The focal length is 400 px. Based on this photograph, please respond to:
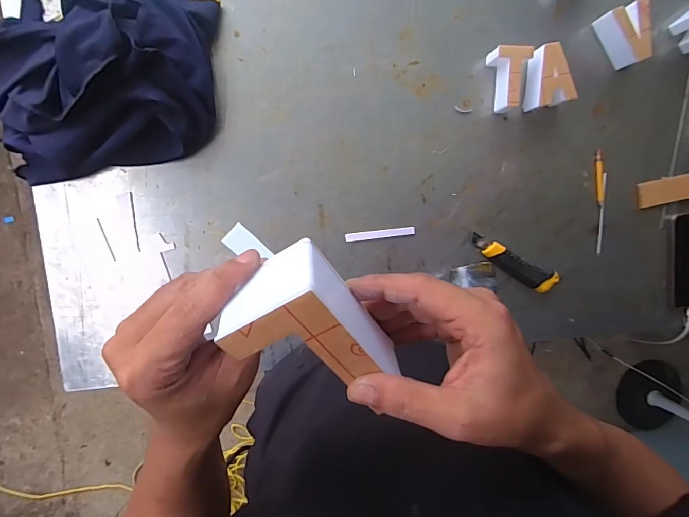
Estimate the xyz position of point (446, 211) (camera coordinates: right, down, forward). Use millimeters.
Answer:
(161, -75, 630)

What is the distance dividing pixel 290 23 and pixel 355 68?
11.1cm

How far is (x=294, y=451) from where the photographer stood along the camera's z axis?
0.347 meters

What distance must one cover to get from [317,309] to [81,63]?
1.626 ft

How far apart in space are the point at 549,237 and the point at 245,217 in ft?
1.601

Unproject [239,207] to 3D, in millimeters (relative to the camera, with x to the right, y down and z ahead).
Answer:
(-158, -76, 596)

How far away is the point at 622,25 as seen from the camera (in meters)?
0.599

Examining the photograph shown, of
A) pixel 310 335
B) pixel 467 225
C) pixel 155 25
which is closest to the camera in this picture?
pixel 310 335

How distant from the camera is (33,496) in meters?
1.445

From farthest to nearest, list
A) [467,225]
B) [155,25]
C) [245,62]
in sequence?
[467,225]
[245,62]
[155,25]

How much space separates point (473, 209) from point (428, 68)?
0.746 ft

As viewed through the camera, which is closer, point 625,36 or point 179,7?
point 179,7

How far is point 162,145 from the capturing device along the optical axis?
54.9 centimetres

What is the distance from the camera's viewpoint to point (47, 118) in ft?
1.633

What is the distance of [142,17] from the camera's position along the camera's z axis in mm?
484

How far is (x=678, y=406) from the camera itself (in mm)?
1455

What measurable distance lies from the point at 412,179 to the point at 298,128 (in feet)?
0.627

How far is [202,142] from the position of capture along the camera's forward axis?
0.560m

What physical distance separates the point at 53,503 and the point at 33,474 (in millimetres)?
131

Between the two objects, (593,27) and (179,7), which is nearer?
(179,7)

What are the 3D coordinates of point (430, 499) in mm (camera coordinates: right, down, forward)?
(59, 166, 275)

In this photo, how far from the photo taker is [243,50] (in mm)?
569

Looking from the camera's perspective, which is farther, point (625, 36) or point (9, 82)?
point (625, 36)
